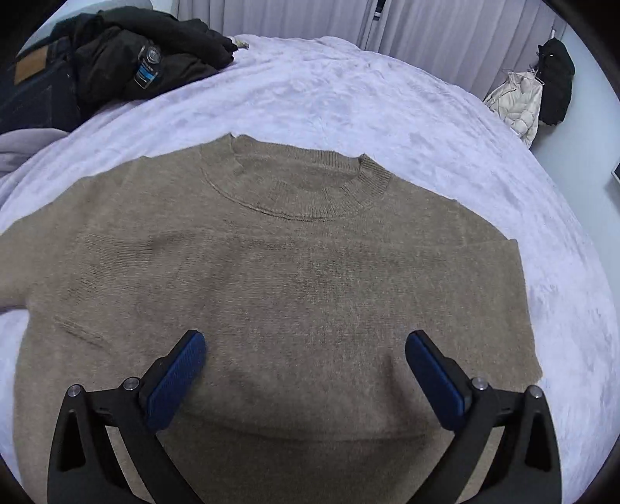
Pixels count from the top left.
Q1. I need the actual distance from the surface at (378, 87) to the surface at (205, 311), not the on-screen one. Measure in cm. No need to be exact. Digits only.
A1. 55

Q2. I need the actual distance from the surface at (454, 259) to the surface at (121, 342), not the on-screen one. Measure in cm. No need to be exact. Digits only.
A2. 25

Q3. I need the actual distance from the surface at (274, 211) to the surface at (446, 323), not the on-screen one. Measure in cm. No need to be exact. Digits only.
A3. 15

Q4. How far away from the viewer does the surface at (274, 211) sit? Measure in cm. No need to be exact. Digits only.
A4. 17

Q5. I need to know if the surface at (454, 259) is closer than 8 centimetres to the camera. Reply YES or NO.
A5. NO

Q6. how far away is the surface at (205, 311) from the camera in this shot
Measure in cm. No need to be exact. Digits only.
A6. 13

